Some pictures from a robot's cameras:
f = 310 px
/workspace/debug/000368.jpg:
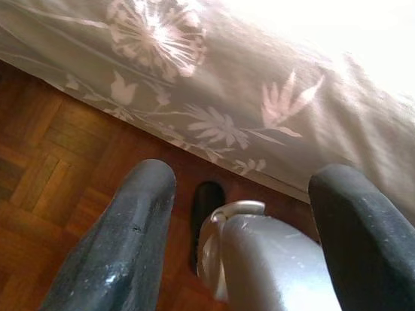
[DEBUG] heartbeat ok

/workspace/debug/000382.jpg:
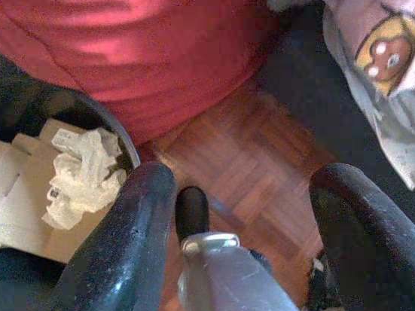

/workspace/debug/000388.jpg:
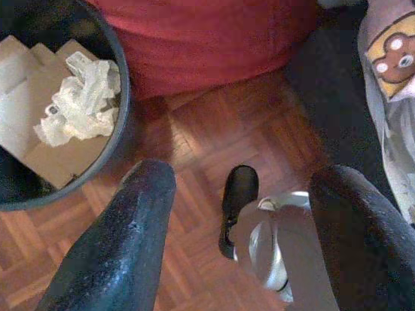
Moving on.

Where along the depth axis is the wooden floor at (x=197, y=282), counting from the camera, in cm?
64.5 cm
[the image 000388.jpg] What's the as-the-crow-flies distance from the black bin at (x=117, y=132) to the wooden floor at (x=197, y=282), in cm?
39.2 cm
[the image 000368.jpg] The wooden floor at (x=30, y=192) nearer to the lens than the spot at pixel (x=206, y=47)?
Nope
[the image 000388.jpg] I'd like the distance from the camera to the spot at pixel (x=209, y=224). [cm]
65.6 cm
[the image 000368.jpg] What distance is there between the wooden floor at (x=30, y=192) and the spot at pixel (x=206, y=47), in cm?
58.0 cm
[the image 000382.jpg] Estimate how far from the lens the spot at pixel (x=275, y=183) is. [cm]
67.5 cm
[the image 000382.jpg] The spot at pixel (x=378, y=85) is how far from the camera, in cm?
31.7 cm
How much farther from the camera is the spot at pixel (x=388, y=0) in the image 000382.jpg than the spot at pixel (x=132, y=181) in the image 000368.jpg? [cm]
20.3 cm
